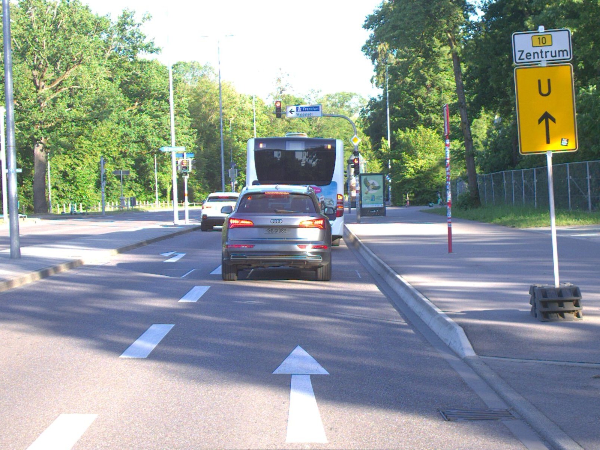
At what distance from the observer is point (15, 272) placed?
2142cm

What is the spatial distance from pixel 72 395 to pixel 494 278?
10599 mm

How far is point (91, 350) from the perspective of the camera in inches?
483

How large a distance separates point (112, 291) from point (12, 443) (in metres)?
11.3

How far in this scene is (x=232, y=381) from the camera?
10.4 meters

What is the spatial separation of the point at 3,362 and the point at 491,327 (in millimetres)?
4791

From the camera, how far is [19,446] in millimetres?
7748

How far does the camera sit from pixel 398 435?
8.17m

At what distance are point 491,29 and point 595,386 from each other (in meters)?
58.0

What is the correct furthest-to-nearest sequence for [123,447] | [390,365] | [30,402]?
1. [390,365]
2. [30,402]
3. [123,447]

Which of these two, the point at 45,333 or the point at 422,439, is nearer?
the point at 422,439

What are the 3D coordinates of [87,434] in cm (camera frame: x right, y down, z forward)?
(-134, 132, 814)

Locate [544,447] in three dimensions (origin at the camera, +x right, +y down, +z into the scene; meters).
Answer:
(1.52, 1.37, 8.00)

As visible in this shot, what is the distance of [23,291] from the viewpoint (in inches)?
751

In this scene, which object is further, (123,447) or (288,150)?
(288,150)

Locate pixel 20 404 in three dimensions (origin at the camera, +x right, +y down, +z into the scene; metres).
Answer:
(-2.01, 1.29, 9.25)

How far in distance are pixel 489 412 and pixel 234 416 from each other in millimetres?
1854

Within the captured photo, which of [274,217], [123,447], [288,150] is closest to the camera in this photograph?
[123,447]

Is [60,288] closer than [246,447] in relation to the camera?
No

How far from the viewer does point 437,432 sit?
8422 mm

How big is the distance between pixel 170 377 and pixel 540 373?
3061 mm

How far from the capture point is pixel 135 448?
770cm

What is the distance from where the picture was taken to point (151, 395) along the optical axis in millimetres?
9662
